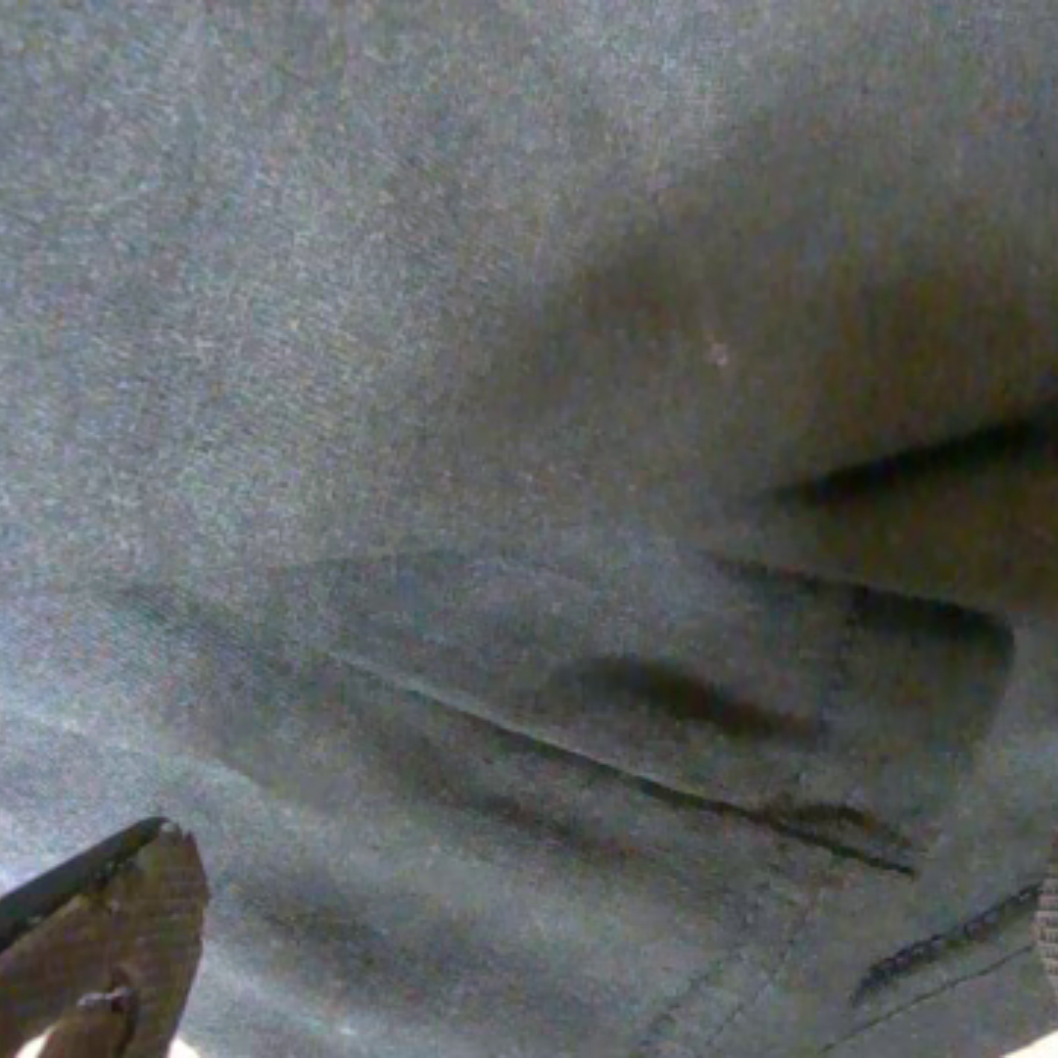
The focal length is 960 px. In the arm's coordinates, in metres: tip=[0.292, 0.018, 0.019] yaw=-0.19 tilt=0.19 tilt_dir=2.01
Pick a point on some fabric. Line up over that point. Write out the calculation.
Fabric: pixel (742, 606)
Where the gripper would land: (642, 756)
Gap right in the picture ≈ 0.012 m
Gap up in the picture ≈ 0.020 m
Picture right, in the arm's axes = (cos(yaw), sin(yaw)) = (cos(-0.19), sin(-0.19)) = (0.982, -0.189)
Picture up, in the arm's axes = (-sin(yaw), cos(yaw)) = (0.189, 0.982)
Move = gap right × picture right + gap up × picture up = 0.012 × (0.982, -0.189) + 0.020 × (0.189, 0.982) = (0.016, 0.017) m
Target = tip + move = (0.292, 0.018) + (0.016, 0.017) = (0.308, 0.035) m
Distance to move = √(0.016² + 0.017²) = 0.023 m
Lined up to begin with (within 0.02 m)? 0.023 ≥ 0.02, so no
